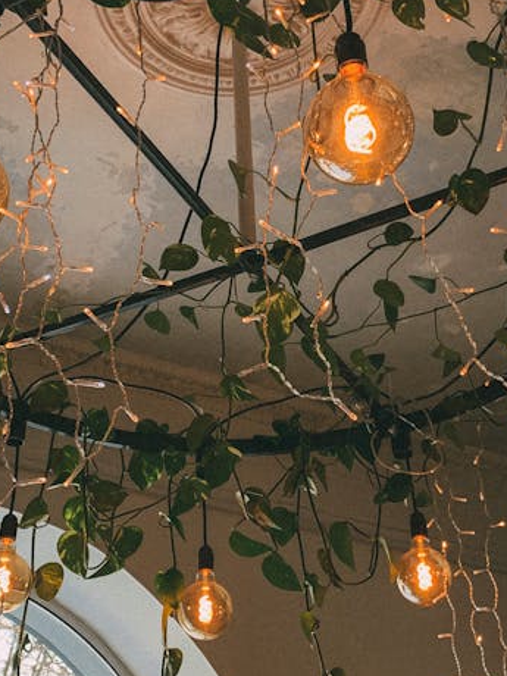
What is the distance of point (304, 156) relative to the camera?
4.10 ft

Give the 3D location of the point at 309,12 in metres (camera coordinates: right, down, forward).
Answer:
(0.07, -0.38, 1.28)

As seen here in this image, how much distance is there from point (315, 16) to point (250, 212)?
50 centimetres

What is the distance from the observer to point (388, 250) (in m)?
3.10

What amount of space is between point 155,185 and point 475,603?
75.5 inches

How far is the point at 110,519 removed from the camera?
69.3 inches

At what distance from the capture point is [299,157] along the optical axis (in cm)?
270

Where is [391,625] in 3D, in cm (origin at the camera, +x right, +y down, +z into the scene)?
(46, 95, 366)

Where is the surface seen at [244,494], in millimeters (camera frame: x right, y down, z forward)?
(-14, 244, 1715)

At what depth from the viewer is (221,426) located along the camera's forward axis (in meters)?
1.76

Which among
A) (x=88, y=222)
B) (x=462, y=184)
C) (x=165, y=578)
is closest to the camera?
(x=462, y=184)

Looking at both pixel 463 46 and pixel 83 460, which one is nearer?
pixel 83 460

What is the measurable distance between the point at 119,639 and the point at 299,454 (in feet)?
6.62

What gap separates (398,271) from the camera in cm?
319

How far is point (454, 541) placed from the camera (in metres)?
4.05

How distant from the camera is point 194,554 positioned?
11.0 feet

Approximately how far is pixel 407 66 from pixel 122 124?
3.39ft

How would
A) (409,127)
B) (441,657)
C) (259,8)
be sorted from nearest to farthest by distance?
(409,127), (259,8), (441,657)

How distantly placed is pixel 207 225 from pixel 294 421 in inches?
16.9

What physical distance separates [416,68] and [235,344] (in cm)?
129

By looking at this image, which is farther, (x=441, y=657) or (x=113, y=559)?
(x=441, y=657)

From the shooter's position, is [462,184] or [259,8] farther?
[259,8]

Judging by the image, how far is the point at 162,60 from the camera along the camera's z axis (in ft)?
7.62
